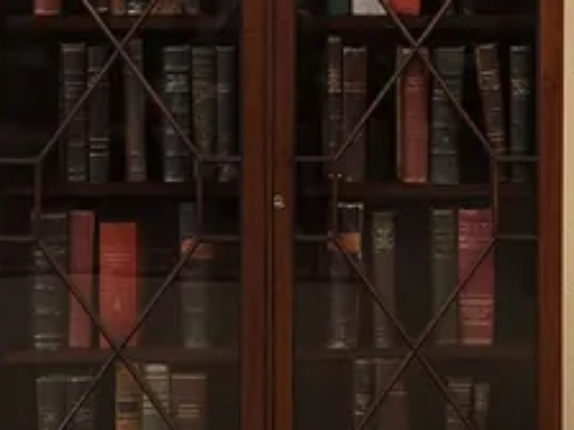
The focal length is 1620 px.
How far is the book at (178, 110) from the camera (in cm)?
277.0
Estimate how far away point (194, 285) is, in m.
2.791
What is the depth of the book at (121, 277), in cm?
278.9
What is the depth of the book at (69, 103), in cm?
276.6
